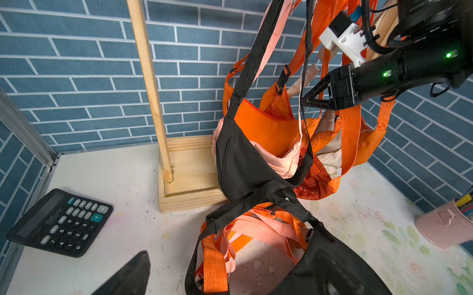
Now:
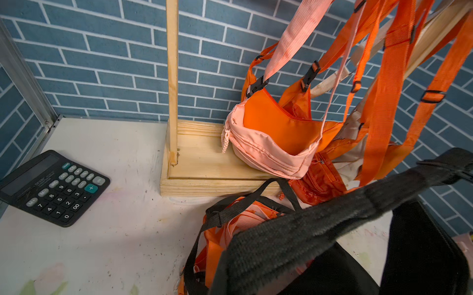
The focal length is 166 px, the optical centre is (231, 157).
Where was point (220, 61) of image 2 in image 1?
[199, 77]
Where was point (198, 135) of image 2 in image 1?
[189, 149]
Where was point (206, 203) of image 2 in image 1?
[204, 213]
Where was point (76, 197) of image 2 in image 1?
[84, 228]
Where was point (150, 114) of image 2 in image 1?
[142, 137]
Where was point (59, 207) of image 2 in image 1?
[70, 240]
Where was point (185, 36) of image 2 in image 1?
[162, 61]
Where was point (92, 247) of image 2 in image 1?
[105, 271]
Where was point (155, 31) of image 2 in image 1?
[134, 62]
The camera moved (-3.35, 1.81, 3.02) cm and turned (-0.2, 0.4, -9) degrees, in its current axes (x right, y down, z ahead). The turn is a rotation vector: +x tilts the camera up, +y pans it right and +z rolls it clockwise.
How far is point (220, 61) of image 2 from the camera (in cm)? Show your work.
Same point in image 1: (199, 77)
Lens distortion: small, but non-square pixels can throw off triangulation
Depth ≈ 51.5 cm
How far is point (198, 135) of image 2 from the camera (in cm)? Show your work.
Same point in image 1: (189, 149)
Lens distortion: small
Corrected for the turn = (189, 149) rotated by (0.2, -0.4, 9) degrees = (190, 142)
Shift in x = 190 - 198 = -8 px, too small to triangulate
Depth ≈ 56.4 cm
